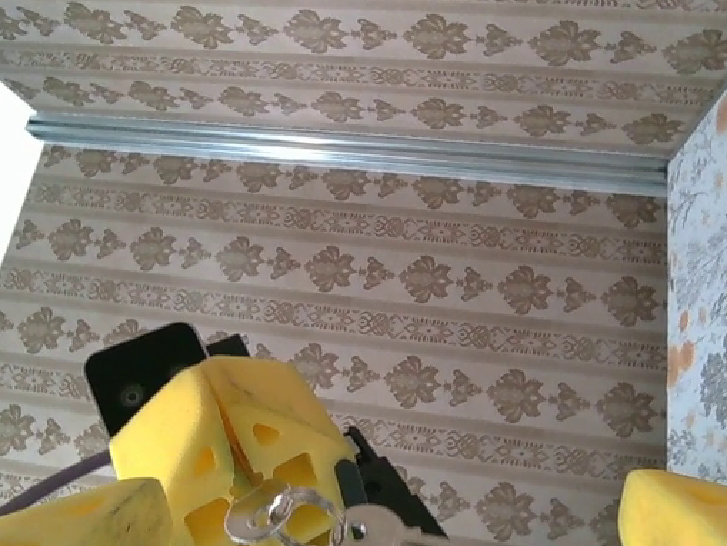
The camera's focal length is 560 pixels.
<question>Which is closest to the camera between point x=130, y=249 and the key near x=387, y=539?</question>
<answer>The key near x=387, y=539</answer>
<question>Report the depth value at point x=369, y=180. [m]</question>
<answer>0.828 metres</answer>
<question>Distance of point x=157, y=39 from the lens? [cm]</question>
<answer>68.8 centimetres</answer>
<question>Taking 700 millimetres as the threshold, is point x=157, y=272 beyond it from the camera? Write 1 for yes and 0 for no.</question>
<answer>1</answer>
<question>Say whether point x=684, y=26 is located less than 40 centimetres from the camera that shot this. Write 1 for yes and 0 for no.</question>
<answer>0</answer>
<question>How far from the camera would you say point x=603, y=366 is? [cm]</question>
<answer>70.0 centimetres</answer>
